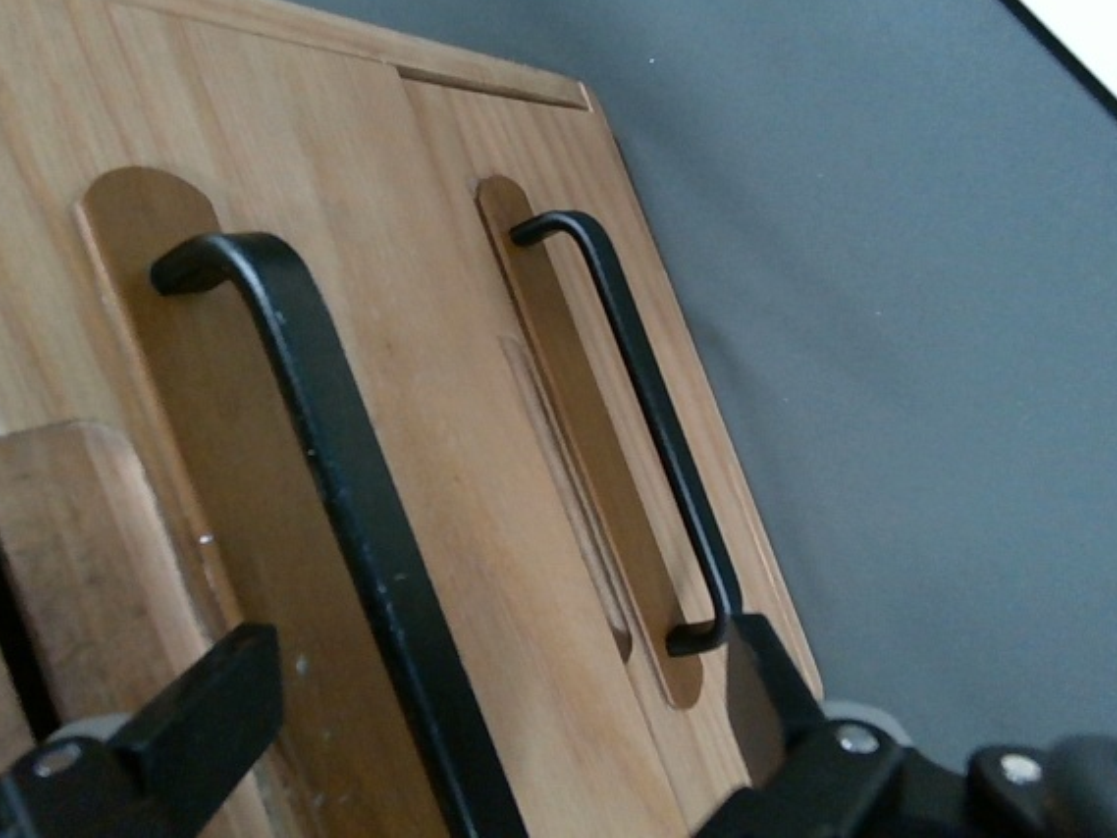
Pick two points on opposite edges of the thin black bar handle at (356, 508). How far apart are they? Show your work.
Physical size ≈ 12.1 cm
Edges: (206, 234), (511, 792)
Size in the image = √((511 - 206)² + (792 - 234)²) = 636 px
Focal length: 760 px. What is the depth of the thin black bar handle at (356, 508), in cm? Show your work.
Depth = focal length × physical size / size in the image = 760 × 12.1 / 636 = 14.5 cm
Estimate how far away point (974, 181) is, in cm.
31.3
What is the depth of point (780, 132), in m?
0.347
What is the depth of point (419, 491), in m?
0.196
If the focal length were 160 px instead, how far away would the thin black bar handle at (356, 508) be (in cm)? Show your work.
Depth = focal length × physical size / size in the image = 160 × 12.1 / 636 = 3.0 cm
